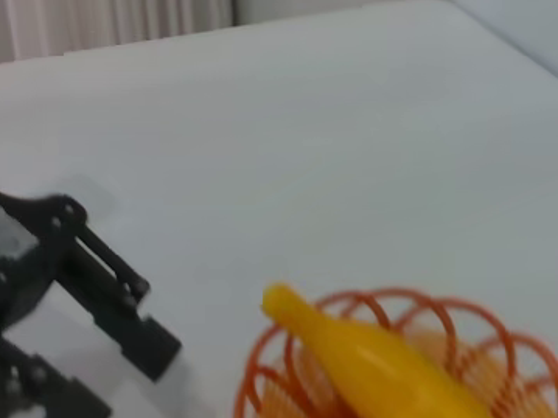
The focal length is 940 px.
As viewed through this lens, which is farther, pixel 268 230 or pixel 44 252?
pixel 268 230

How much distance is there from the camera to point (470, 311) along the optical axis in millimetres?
430

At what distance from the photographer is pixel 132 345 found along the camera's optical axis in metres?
0.349

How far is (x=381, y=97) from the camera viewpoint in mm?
619

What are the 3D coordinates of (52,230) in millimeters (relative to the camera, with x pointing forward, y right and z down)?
(330, -80, 8)

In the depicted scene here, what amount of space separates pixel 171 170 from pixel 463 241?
0.573 ft

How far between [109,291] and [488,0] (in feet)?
1.523

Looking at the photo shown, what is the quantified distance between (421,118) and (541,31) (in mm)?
128

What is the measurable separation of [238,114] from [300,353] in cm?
26.3

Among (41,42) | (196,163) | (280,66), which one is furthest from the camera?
(41,42)

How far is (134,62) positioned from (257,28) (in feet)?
0.342

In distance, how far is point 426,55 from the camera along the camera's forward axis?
67.1 cm

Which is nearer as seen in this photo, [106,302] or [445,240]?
[106,302]

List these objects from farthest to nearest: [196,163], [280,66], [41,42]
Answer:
[41,42] > [280,66] > [196,163]

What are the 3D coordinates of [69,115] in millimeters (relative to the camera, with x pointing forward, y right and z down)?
(605, -135, -60)

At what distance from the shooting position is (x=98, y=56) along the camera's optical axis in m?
0.682

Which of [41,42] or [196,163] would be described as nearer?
[196,163]

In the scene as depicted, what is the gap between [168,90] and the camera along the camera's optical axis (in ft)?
2.077

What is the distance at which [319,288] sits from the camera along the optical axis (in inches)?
17.68

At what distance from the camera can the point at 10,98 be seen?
2.064ft

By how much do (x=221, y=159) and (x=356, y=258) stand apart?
0.410 ft

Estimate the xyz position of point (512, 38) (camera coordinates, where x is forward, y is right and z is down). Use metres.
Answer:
(0.690, 0.169, -0.124)

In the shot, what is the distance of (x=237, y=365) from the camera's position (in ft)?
1.329
